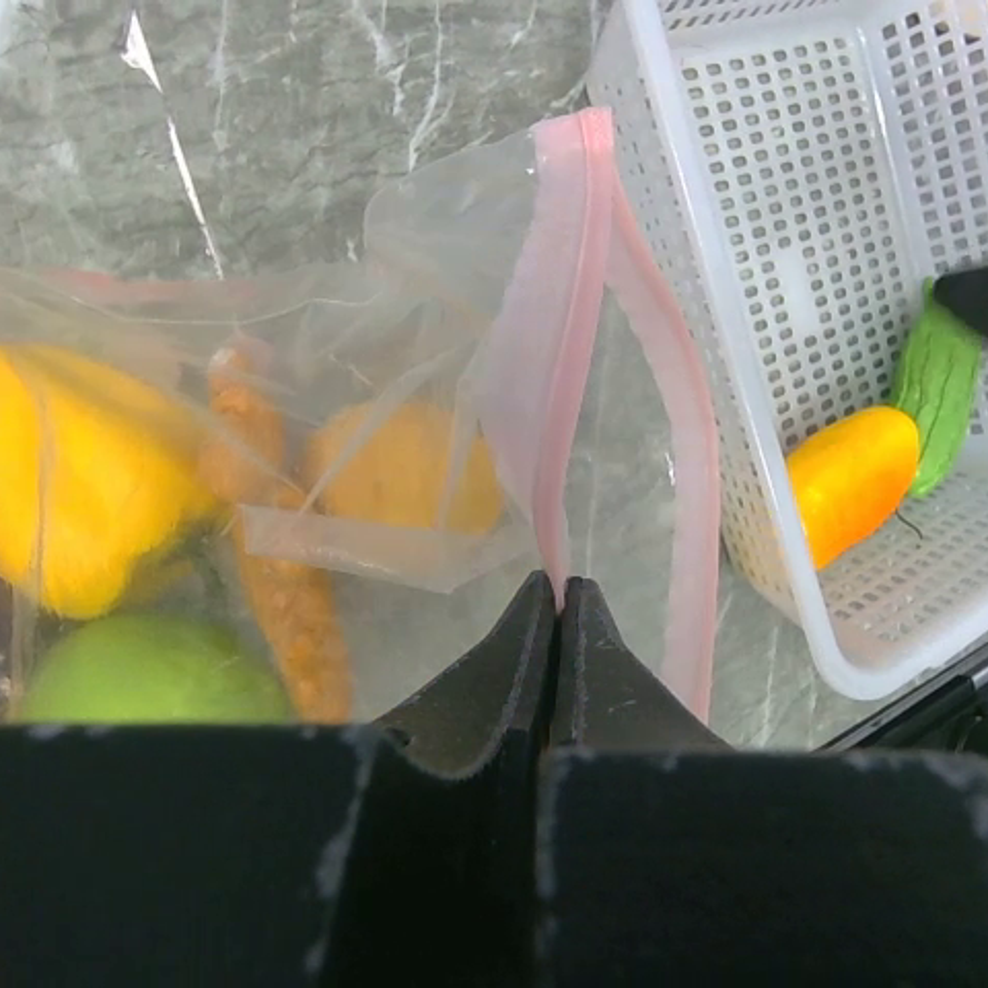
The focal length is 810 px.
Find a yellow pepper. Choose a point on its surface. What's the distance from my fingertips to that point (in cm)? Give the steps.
Where the fingertips would meet: pixel (568, 595), depth ≈ 14.9 cm
Yellow pepper: pixel (853, 472), depth ≈ 41.0 cm
Forward = object depth - fingertip depth = 41.0 - 14.9 = 26.1 cm
Right of the fingertips ≈ 13.5 cm
Down from the fingertips ≈ -3.1 cm
Straight-line distance = sqrt(forward^2 + right^2 + down^2) = sqrt(26.1^2 + 13.5^2 + (-3.1)^2) = 29.5 cm
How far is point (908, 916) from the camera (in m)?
0.029
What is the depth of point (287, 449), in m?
0.326
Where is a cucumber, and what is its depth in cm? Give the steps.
Location: (935, 392)
Edges: (896, 381), (974, 400)
Size in pixels = sqrt((974 - 896)^2 + (400 - 381)^2) = 80 px
Real size ≈ 4.5 cm
Depth = focal length * real size / size in pixels = 810 * 4.5 / 80 = 45.6 cm
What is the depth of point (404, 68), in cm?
34.5
